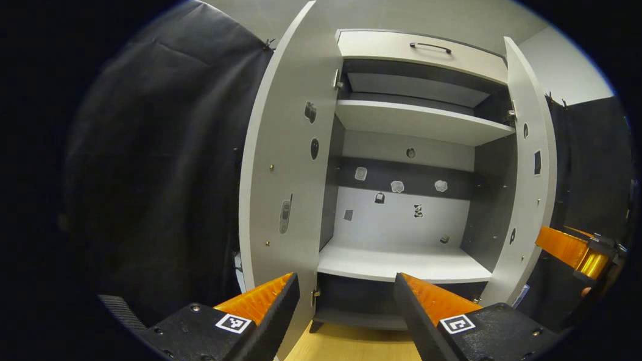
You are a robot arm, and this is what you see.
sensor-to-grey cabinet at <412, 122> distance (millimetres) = 481
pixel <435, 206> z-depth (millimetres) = 579
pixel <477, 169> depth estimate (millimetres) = 511
